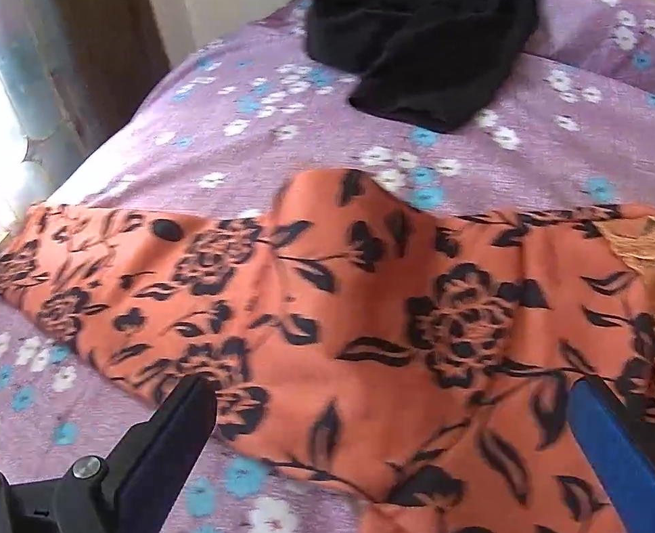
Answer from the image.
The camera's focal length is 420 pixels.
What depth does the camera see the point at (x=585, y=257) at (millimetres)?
206mm
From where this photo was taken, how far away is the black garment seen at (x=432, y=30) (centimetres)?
34.2cm
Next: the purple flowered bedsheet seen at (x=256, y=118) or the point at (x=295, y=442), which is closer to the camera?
the point at (x=295, y=442)
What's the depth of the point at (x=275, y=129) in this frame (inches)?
15.1in
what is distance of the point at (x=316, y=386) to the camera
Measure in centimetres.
17.3cm
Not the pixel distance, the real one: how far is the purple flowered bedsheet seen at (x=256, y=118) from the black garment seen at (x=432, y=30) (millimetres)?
198mm
